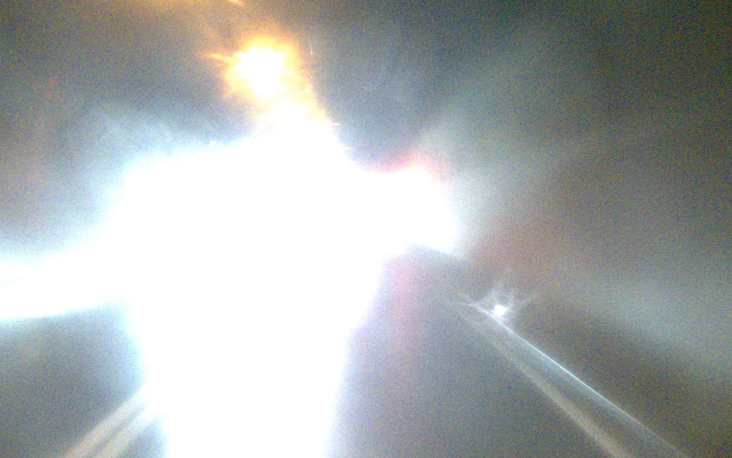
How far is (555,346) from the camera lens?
8.11m

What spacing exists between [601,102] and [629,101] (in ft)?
2.48

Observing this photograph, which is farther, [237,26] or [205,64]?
[205,64]

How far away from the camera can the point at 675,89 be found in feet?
28.9

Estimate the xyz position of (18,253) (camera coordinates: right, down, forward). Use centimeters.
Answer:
(-709, 47, 1663)

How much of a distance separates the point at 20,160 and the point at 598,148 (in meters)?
11.9

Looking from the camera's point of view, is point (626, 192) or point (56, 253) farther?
point (56, 253)

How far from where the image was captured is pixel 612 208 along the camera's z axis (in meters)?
10.9

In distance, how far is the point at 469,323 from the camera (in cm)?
1178

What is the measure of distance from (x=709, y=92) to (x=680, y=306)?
2.07 m

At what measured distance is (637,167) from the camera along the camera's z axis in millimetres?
9895

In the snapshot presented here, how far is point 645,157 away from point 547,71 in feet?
15.0

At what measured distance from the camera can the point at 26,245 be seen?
17.8 m

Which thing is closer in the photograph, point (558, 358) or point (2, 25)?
point (558, 358)

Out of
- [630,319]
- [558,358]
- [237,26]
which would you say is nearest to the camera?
[558,358]

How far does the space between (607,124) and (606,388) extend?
4972mm

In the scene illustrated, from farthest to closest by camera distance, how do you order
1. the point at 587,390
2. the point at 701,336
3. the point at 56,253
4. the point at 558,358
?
the point at 56,253, the point at 558,358, the point at 701,336, the point at 587,390

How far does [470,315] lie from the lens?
40.4 feet

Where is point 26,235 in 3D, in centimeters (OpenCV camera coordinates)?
(-719, 14, 1726)

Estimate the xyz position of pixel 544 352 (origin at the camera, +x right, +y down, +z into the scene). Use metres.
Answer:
(1.83, 1.20, 8.33)

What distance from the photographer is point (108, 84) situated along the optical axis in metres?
21.2

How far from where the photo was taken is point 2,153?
1597cm

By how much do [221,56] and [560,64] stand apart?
10.2m
